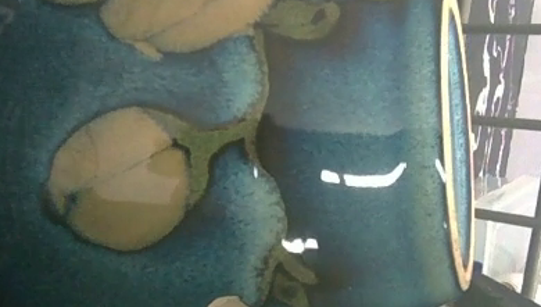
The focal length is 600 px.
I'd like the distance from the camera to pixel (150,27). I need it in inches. 3.3 in
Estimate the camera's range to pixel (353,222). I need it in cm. 8.2 cm
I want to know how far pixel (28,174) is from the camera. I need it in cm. 8.3 cm
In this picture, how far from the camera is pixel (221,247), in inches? 3.2 in
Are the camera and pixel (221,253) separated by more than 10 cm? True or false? False
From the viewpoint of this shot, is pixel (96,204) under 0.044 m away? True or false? False
